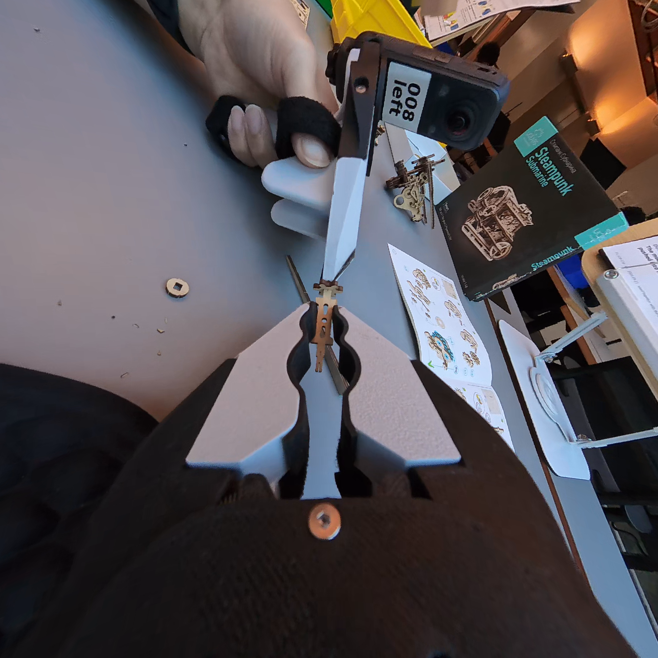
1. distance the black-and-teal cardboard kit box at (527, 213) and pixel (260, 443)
About 431 mm
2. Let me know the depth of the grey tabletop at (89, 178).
About 135 mm
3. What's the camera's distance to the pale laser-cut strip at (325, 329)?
About 140 mm
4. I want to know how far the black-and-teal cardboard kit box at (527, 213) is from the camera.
About 353 mm
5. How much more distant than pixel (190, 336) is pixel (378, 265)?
About 142 mm
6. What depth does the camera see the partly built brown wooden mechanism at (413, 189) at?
About 352 mm
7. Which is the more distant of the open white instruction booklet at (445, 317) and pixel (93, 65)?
The open white instruction booklet at (445, 317)
